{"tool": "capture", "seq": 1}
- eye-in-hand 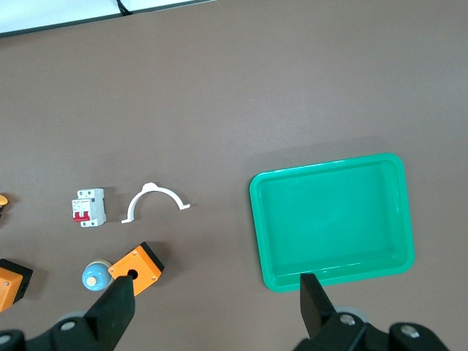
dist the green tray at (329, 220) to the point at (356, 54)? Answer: 0.368m
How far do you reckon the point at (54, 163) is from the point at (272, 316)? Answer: About 0.594m apart.
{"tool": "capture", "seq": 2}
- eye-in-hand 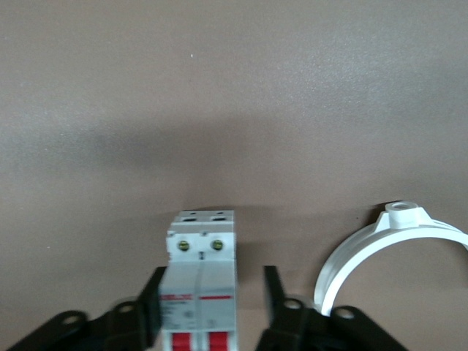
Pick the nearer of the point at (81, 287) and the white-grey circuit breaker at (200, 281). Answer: Should be the white-grey circuit breaker at (200, 281).
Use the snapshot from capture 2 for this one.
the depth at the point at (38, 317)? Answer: The camera is 0.213m from the point at (38, 317).
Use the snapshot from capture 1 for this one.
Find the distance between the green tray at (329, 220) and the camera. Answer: Depth: 0.630m.
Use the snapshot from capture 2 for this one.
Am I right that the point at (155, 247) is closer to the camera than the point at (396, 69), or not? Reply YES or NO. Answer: NO.
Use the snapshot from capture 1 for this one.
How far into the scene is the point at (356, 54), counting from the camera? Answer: Somewhere near 0.610m.
